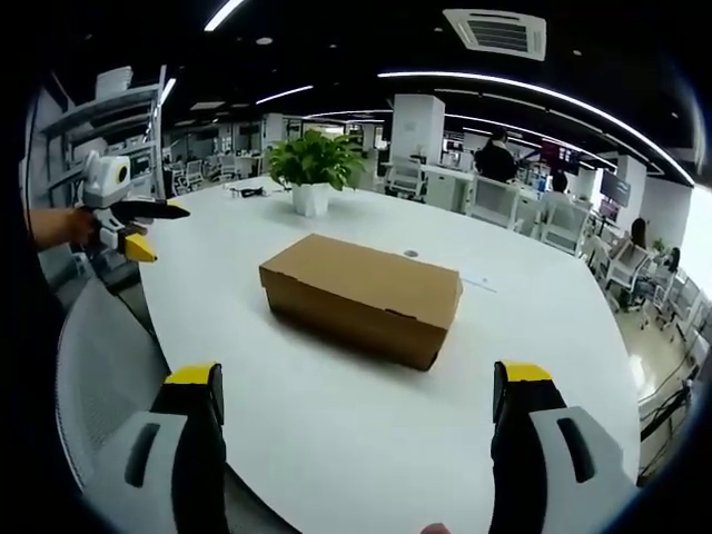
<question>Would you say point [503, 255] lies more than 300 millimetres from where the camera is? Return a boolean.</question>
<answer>True</answer>
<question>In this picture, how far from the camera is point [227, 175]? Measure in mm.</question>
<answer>Approx. 4965 millimetres.</answer>
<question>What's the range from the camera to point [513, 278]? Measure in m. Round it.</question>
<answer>Approx. 0.54 metres.</answer>
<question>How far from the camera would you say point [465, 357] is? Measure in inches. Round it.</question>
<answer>Approx. 13 inches.</answer>
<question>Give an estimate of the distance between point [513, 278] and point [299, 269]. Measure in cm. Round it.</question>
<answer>Approx. 55 centimetres.</answer>
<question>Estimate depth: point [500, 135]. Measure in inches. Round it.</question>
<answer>Approx. 82 inches.</answer>
